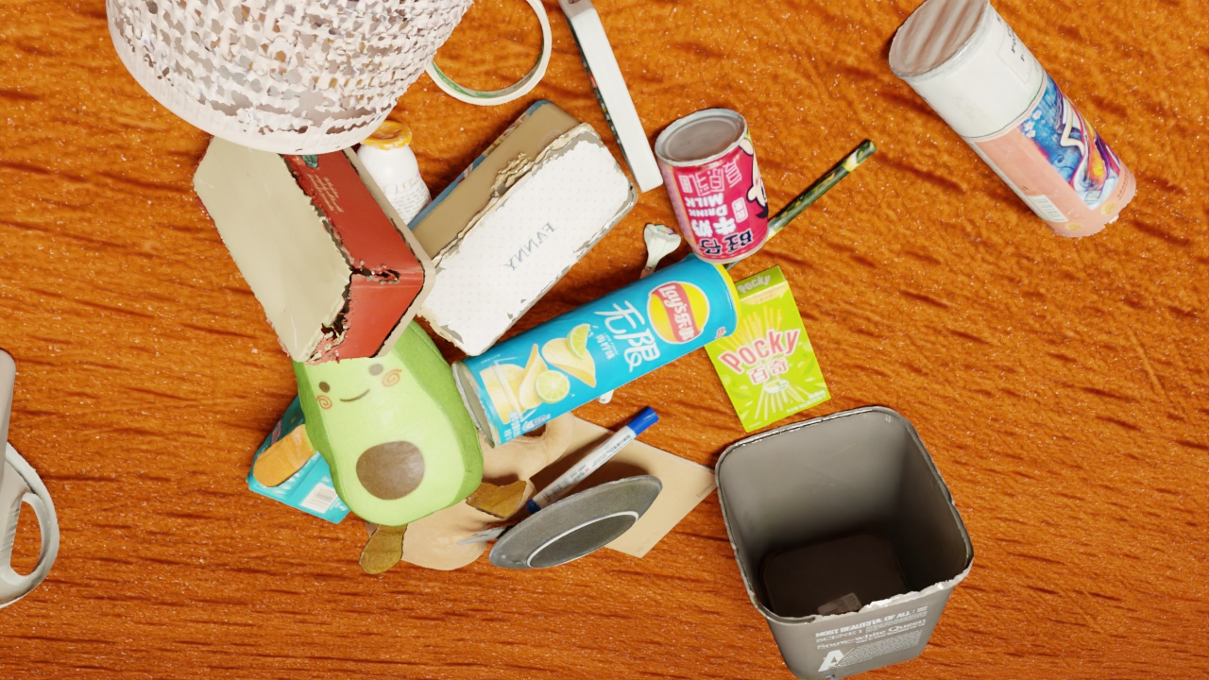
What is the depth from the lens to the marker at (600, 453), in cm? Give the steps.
Opposite edges: (529, 512), (654, 411)
Real size across the line of sight ≈ 14.7 cm
Size in the image = sqrt((654 - 529)^2 + (512 - 411)^2) = 161 px
Focal length ≈ 870 px
Distance from the camera = focal length * real size / size in the image = 870 * 14.7 / 161 = 79.4 cm
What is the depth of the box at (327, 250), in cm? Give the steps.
Opposite edges: (214, 136), (340, 360)
Real size across the line of sight ≈ 15.9 cm
Size in the image = sqrt((340 - 214)^2 + (360 - 136)^2) = 257 px
Distance from the camera = focal length * real size / size in the image = 870 * 15.9 / 257 = 53.8 cm
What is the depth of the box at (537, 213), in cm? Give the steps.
Opposite edges: (419, 314), (601, 139)
Real size across the line of sight ≈ 17.3 cm
Size in the image = sqrt((601 - 419)^2 + (314 - 139)^2) = 252 px
Distance from the camera = focal length * real size / size in the image = 870 * 17.3 / 252 = 59.7 cm
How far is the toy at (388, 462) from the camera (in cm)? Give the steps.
Opposite edges: (250, 479), (525, 495)
Real size across the line of sight ≈ 21.5 cm
Size in the image = sqrt((525 - 250)^2 + (495 - 479)^2) = 275 px
Distance from the camera = focal length * real size / size in the image = 870 * 21.5 / 275 = 68.0 cm
